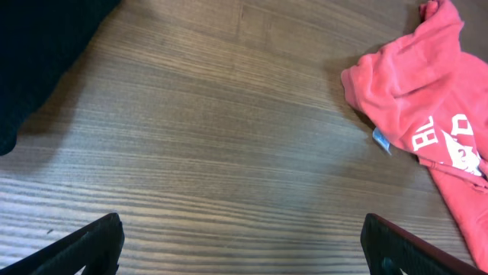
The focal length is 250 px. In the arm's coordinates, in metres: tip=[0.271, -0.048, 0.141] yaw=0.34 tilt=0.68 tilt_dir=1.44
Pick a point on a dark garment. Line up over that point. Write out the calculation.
Dark garment: at (48, 27)
Going straight down, the gripper lands at: (188, 193)
Gap right in the image ≈ -0.112 m
Gap up in the image ≈ 0.124 m
Image right, in the arm's axes = (cos(yaw), sin(yaw)) = (cos(0.34), sin(0.34)) = (0.943, 0.333)
Image up, in the arm's axes = (-sin(yaw), cos(yaw)) = (-0.333, 0.943)
Move = gap right × image right + gap up × image up = -0.112 × (0.943, 0.333) + 0.124 × (-0.333, 0.943) = (-0.147, 0.080) m
Goal = tip + move = (0.271, -0.048) + (-0.147, 0.080) = (0.124, 0.032) m
Distance to move = √((-0.147)² + 0.080²) = 0.167 m
Lined up before the move (within 0.02 m)? 0.167 ≥ 0.02, so no
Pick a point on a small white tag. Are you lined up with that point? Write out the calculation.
Small white tag: at (378, 137)
Going straight down, the gripper lands at: (188, 193)
Gap right in the image ≈ 0.248 m
Gap up in the image ≈ 0.067 m
Image right, in the arm's axes = (cos(yaw), sin(yaw)) = (cos(0.34), sin(0.34)) = (0.943, 0.333)
Image up, in the arm's axes = (-sin(yaw), cos(yaw)) = (-0.333, 0.943)
Move = gap right × image right + gap up × image up = 0.248 × (0.943, 0.333) + 0.067 × (-0.333, 0.943) = (0.212, 0.146) m
Goal = tip + move = (0.271, -0.048) + (0.212, 0.146) = (0.483, 0.098) m
Distance to move = √(0.212² + 0.146²) = 0.257 m
Lined up (within 0.02 m)? 0.257 ≥ 0.02, so no
